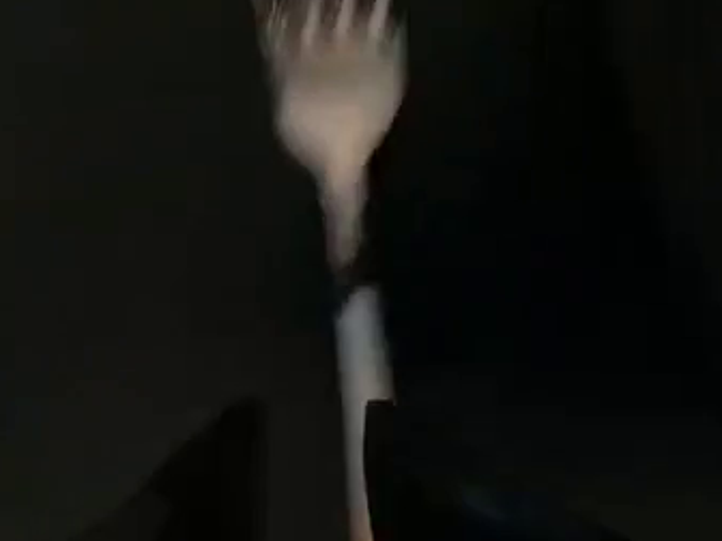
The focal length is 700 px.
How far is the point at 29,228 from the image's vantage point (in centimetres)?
13.6

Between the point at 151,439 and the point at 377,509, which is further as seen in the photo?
the point at 151,439

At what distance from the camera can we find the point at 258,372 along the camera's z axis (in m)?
0.132

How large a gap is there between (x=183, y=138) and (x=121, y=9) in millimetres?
26

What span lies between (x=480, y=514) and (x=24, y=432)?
11.3 centimetres

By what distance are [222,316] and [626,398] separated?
0.072m

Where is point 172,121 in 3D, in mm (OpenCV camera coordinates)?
(-35, -28, 128)

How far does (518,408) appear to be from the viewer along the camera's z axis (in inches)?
4.87

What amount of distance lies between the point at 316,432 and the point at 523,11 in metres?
0.080

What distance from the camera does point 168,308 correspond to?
134 mm

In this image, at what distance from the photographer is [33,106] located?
13.2cm

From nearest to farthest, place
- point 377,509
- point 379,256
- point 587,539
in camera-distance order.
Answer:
point 587,539, point 377,509, point 379,256

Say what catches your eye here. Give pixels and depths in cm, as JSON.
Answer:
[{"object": "fork", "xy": [325, 74], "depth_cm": 12.1}]

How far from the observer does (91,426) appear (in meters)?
0.140

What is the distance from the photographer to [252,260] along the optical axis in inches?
5.10

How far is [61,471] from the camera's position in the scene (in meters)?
0.143

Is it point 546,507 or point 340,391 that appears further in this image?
point 340,391

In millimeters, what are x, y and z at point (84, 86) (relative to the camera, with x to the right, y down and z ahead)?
(-53, -35, 130)
